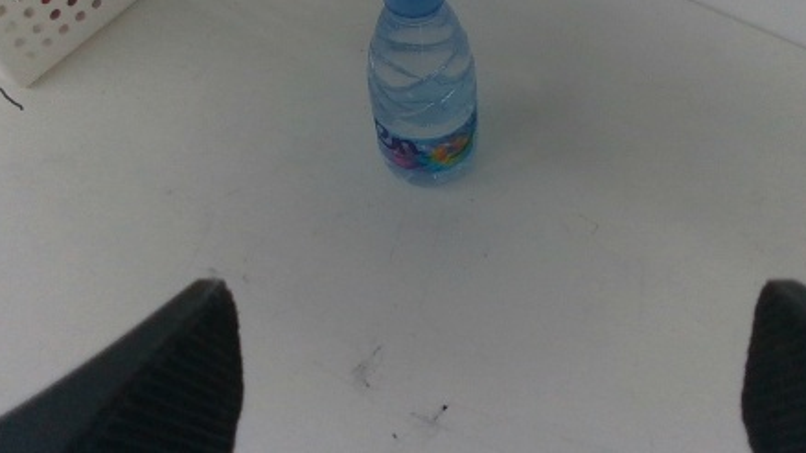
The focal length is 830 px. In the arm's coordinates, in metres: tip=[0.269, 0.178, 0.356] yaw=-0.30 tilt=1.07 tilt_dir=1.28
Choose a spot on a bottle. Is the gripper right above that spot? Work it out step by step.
Bottle: at (422, 81)
Where the gripper would land: below the picture
Offset right in the picture ≈ -0.025 m
Offset up in the picture ≈ 0.263 m
Picture right, in the arm's axes = (cos(yaw), sin(yaw)) = (cos(-0.30), sin(-0.30)) = (0.955, -0.296)
Picture up, in the arm's axes = (-sin(yaw), cos(yaw)) = (0.296, 0.955)
Move = offset right * picture right + offset up * picture up = -0.025 * (0.955, -0.296) + 0.263 * (0.296, 0.955) = (0.054, 0.259) m
Goal = tip + move = (0.269, 0.178) + (0.054, 0.259) = (0.323, 0.437) m
Length of the move = sqrt(0.054^2 + 0.259^2) = 0.265 m
Lined up (within 0.02 m)? 0.265 >= 0.02, so no
